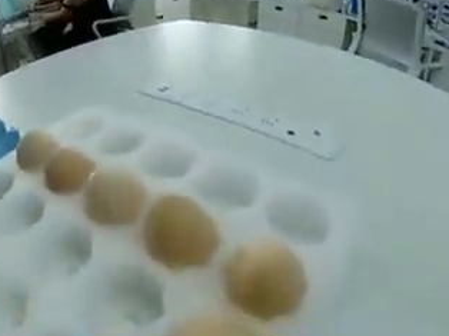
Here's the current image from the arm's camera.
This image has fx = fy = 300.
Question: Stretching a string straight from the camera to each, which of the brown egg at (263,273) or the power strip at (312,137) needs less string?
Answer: the brown egg

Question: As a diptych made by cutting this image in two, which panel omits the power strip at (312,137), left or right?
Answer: left

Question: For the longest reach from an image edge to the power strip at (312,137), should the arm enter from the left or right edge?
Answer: left

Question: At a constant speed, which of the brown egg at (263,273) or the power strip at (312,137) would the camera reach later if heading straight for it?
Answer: the power strip

